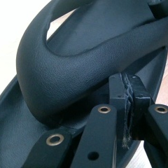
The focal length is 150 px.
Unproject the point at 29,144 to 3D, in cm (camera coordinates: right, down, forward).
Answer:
(-3.5, 4.0, 10.5)

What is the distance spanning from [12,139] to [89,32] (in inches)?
4.96

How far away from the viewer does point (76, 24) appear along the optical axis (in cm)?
17.3

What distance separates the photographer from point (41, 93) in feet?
0.291

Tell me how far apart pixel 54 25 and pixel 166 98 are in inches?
5.75

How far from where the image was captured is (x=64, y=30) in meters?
0.168

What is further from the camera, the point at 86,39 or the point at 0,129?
the point at 86,39

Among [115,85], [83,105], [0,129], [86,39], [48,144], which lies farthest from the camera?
[86,39]

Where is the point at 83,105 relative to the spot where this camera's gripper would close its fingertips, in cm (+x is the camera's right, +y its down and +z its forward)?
(-2.8, 1.1, 1.9)

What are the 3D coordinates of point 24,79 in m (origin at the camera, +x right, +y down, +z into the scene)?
(-0.033, -0.003, 0.093)

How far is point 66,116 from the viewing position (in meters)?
0.120

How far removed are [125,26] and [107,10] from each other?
31mm

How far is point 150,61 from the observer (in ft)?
0.525

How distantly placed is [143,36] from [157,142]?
83 mm

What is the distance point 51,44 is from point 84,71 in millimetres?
81

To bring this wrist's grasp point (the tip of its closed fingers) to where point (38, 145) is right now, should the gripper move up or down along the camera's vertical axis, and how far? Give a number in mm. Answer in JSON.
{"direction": "down", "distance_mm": 16}

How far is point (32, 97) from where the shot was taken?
9.2cm

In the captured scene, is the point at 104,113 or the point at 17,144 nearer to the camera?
the point at 104,113

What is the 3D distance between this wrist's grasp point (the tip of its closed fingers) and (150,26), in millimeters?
65

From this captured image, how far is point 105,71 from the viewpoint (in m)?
0.095

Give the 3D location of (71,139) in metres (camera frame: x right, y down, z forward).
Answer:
(-0.005, 0.022, 0.062)

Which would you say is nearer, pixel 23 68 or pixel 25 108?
pixel 23 68

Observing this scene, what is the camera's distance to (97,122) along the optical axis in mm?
65

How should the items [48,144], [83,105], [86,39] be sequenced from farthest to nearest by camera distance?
[86,39] → [83,105] → [48,144]

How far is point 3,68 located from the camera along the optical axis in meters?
0.143

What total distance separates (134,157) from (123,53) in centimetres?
8.5

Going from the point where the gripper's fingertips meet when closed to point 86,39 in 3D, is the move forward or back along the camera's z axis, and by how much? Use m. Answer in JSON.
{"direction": "forward", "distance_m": 0.060}
